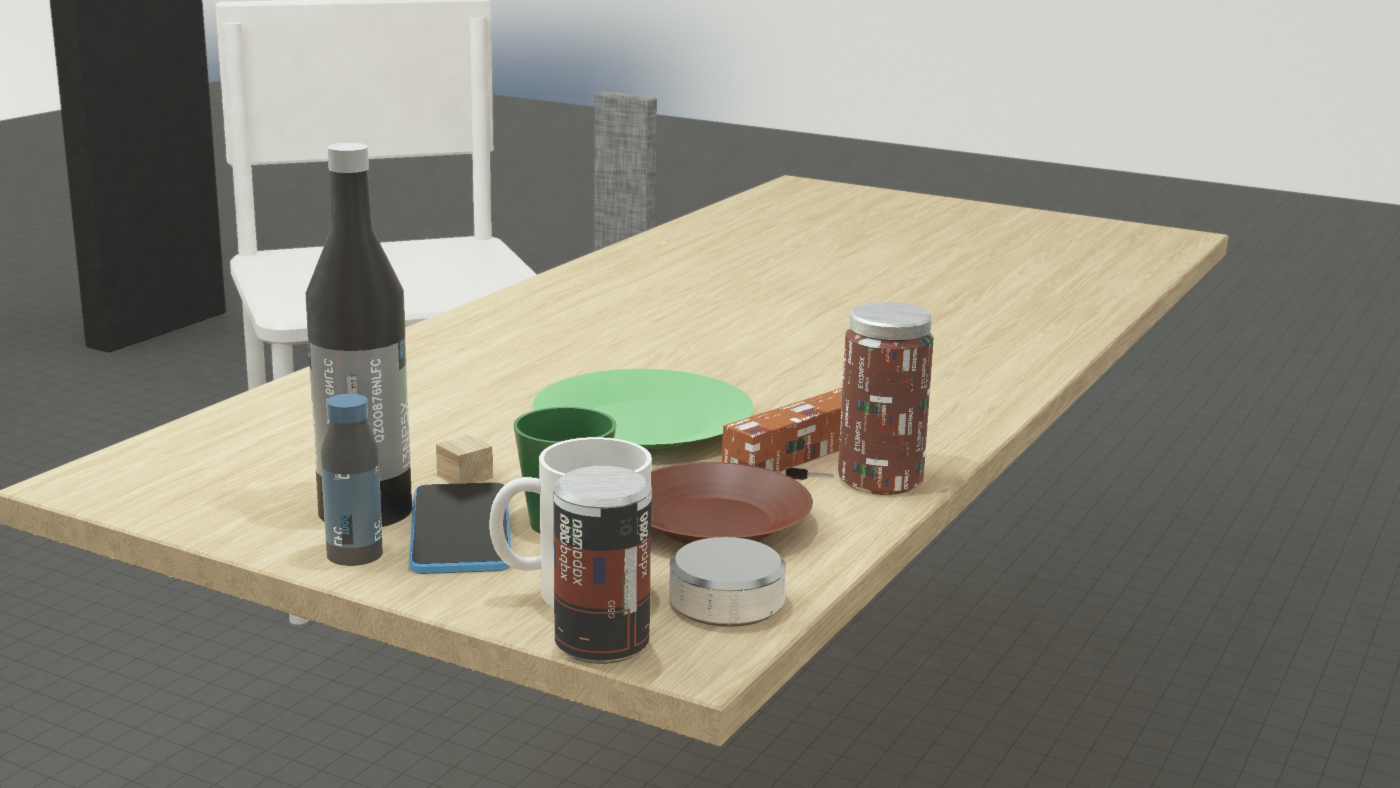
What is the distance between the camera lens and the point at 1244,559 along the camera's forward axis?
2.759 m

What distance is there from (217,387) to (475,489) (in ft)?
7.155

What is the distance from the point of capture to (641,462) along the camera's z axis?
1.236 metres

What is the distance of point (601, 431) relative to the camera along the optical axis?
136.3 cm

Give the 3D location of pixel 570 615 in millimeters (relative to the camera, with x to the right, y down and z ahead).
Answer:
(-87, 150, 1137)

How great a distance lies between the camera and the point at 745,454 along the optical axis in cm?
145.5

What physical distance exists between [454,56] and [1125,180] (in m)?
3.365

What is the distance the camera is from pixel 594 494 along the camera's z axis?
1.112 meters

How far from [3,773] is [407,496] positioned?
102.7 centimetres

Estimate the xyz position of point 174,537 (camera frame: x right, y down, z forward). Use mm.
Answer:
(-413, 113, 1323)

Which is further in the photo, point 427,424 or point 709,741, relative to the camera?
point 427,424

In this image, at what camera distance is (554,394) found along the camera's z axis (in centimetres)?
160.5

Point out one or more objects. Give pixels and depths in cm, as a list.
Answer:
- plate (653, 404): 162.4 cm
- bottle (360, 331): 129.1 cm

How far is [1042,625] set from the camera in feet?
8.272

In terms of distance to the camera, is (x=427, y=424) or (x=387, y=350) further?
(x=427, y=424)

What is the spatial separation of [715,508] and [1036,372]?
510 mm

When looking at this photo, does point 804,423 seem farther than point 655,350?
No

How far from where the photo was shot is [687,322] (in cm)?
189.3
